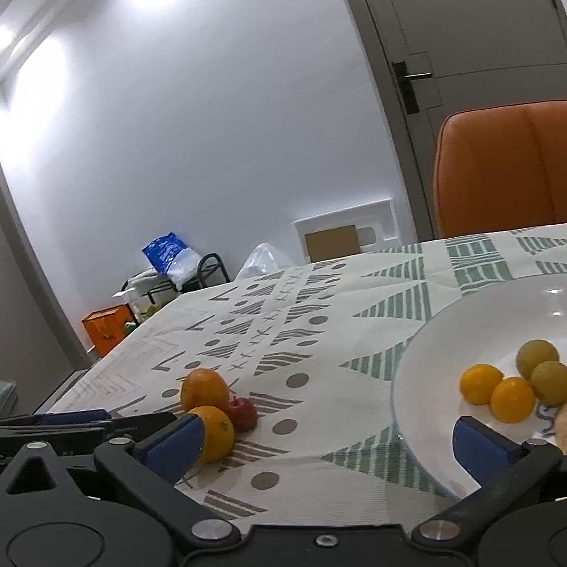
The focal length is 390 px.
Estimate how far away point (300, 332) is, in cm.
37.3
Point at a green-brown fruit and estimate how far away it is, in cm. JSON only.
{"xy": [533, 353], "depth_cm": 20.9}
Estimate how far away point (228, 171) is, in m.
1.76
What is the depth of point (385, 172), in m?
1.59
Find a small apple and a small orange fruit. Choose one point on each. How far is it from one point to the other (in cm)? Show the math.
Small apple: at (242, 412), depth ≈ 27.2 cm
Small orange fruit: at (513, 398), depth ≈ 19.0 cm
Gap across the image ≈ 16.3 cm
Depth gap = 27.2 − 19.0 = 8.2 cm
Total distance = √(gap across the image² + depth gap²) = √(16.3² + 8.2²) = 18.2 cm
